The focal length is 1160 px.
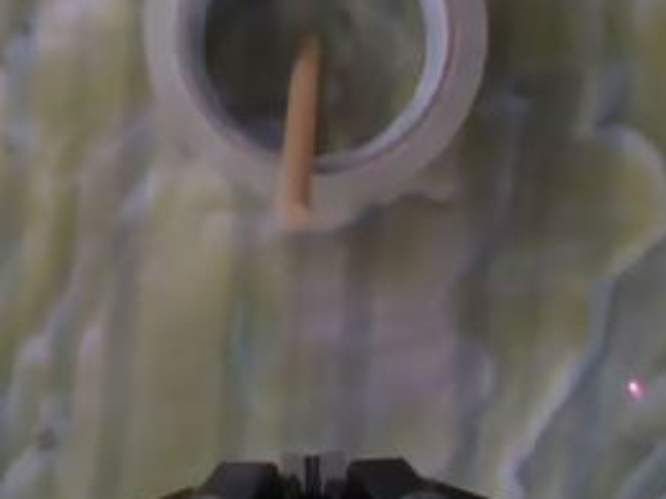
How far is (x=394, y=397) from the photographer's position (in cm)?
40.1

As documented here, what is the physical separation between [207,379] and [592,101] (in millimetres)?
162

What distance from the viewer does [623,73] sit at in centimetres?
39.0

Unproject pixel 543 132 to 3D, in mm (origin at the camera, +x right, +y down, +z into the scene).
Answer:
(72, -40, 392)

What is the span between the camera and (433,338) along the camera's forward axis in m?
0.399

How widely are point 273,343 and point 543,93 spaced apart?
125mm

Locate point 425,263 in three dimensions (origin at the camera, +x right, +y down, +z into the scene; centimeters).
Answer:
(3.2, 0.5, 39.7)

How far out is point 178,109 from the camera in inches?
13.11

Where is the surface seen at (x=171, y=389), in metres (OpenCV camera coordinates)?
(-0.055, 0.047, 0.400)

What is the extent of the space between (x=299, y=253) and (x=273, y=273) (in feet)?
0.037

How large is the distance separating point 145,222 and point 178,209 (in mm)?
12

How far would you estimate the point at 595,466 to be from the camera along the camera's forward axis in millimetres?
405

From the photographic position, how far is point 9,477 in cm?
40.2

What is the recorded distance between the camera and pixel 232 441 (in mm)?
402

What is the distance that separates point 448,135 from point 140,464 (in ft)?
0.525

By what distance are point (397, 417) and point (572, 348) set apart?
64mm

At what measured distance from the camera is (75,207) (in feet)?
1.287

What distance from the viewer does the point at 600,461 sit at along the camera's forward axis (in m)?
0.405
